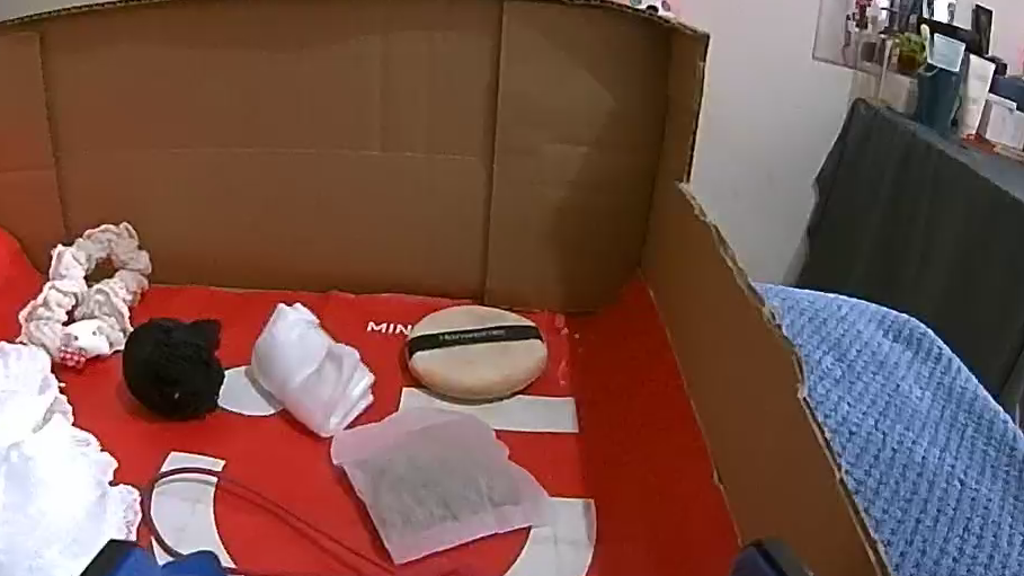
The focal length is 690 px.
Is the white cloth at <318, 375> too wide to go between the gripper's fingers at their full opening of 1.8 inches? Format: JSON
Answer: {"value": false}
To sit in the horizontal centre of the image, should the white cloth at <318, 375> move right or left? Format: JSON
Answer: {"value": "right"}
